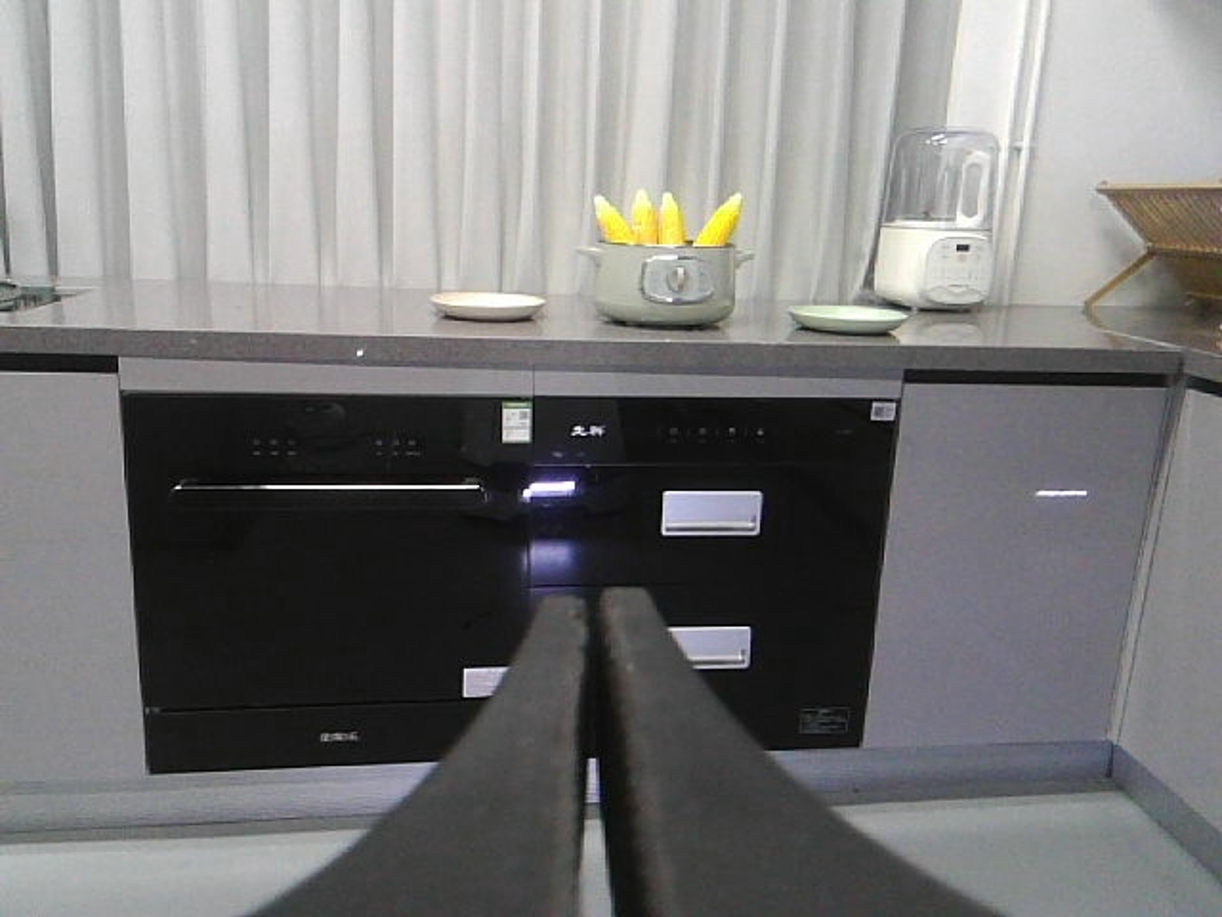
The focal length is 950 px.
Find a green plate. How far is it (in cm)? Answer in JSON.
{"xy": [846, 318], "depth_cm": 161.7}
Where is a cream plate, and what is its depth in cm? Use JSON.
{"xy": [485, 302], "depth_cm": 168.1}
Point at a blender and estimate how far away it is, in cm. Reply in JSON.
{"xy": [936, 218], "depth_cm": 198.3}
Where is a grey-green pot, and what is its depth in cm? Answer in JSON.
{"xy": [663, 287], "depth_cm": 150.5}
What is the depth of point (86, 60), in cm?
184.0
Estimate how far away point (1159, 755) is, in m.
1.603
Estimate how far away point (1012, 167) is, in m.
2.079
